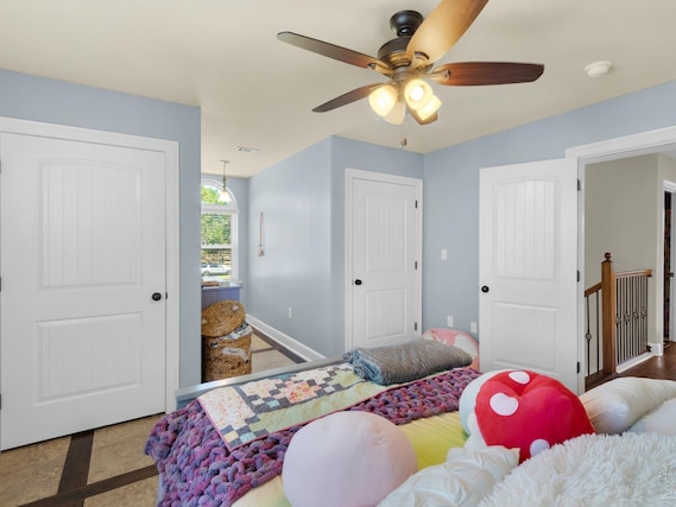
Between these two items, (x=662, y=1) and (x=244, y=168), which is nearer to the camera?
(x=662, y=1)

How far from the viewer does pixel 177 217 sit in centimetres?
276

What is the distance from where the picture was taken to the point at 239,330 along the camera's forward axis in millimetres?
3243

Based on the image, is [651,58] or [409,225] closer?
[651,58]

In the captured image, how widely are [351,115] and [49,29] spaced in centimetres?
195

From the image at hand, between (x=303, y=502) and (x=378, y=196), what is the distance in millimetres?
3216

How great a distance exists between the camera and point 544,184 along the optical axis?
2852 millimetres

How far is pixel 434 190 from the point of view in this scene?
13.0 ft

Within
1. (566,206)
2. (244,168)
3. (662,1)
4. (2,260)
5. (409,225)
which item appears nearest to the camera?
(662,1)

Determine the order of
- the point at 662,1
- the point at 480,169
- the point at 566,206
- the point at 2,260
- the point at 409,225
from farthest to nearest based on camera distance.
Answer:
the point at 409,225
the point at 480,169
the point at 566,206
the point at 2,260
the point at 662,1

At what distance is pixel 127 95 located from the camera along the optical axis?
2618 mm

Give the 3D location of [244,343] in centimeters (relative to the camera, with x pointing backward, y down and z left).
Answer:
(-317, 81, 84)

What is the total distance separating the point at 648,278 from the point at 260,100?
4.68m

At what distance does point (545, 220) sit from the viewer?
285 cm

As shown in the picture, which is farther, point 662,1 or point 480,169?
point 480,169

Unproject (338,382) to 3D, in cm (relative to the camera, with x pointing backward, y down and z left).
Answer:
(-158, 59, 0)

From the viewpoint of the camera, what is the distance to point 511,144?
10.4ft

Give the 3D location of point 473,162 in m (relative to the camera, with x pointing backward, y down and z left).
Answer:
(-3.51, -0.94, -1.40)

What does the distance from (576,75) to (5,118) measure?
3668 millimetres

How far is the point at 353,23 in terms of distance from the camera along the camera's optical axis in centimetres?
172

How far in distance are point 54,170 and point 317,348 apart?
267 centimetres

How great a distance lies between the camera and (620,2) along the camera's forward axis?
1523mm

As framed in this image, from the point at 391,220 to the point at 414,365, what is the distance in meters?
2.37
